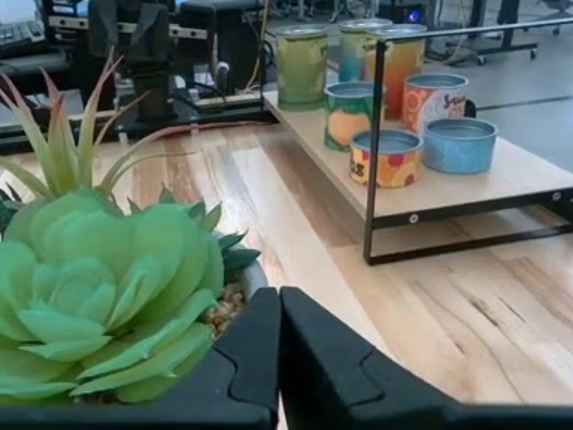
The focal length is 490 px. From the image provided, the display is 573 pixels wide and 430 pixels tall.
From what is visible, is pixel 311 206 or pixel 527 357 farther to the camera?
pixel 311 206

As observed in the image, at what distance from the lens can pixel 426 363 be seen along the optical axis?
31.2 centimetres

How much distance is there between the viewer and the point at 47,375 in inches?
4.24

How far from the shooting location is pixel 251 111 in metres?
0.766

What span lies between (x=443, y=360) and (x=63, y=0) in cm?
49.9

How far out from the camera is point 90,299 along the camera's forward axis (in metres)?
0.118

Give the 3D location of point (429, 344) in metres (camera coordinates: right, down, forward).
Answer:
(0.091, 0.084, 0.327)

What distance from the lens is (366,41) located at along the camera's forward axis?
635 mm

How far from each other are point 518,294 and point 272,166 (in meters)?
0.314

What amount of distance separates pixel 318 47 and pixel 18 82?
740 mm

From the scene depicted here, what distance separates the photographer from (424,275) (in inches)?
15.53

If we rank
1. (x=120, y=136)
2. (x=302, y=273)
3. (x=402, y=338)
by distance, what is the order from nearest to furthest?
(x=402, y=338), (x=302, y=273), (x=120, y=136)

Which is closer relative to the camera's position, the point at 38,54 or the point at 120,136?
the point at 120,136

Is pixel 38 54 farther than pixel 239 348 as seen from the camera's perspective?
Yes

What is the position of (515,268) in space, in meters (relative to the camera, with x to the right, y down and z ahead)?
(0.179, 0.042, 0.404)

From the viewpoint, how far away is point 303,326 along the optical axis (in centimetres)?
8.5

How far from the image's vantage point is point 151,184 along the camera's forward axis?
1.831 feet

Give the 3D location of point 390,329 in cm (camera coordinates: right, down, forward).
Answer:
(6.9, 7.8, 34.0)

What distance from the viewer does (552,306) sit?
0.360 meters

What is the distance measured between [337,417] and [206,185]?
0.500 m

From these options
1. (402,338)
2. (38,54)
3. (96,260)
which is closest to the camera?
(96,260)

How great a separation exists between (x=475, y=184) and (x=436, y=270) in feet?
0.294

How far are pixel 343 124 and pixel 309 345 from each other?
451 mm
